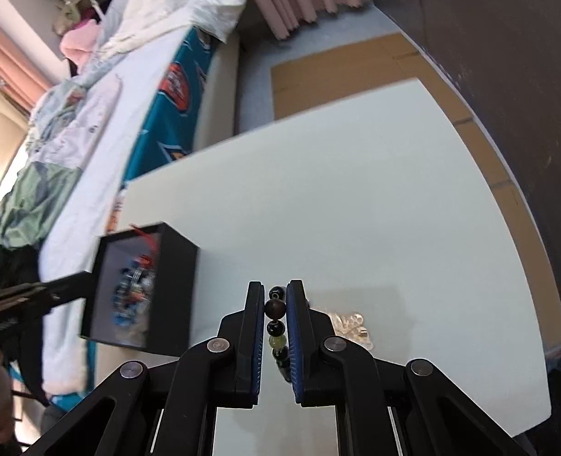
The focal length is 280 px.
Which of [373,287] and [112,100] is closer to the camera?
[373,287]

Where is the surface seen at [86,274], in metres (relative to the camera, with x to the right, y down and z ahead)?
(-0.148, 0.037, 0.178)

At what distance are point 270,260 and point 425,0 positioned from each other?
1.066 m

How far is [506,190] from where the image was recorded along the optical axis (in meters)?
0.566

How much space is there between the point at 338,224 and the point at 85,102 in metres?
1.143

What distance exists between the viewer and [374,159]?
0.249 meters

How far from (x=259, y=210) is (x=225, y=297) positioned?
89 mm

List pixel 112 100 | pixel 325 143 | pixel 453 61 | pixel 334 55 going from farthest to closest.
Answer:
pixel 334 55
pixel 453 61
pixel 112 100
pixel 325 143

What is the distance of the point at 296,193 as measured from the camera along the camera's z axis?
0.876 ft

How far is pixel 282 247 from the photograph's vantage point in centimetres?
24.7

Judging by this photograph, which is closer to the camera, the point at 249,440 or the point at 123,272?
the point at 249,440

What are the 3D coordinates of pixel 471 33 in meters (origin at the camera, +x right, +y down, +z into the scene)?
(0.541, -0.533, 0.507)

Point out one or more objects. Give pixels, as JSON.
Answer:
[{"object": "beaded bracelet", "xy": [275, 327]}]

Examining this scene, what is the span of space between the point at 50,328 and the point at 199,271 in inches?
12.48

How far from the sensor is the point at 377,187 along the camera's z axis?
0.773ft

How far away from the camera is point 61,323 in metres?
0.310

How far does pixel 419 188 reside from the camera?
8.61 inches

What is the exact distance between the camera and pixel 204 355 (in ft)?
0.250
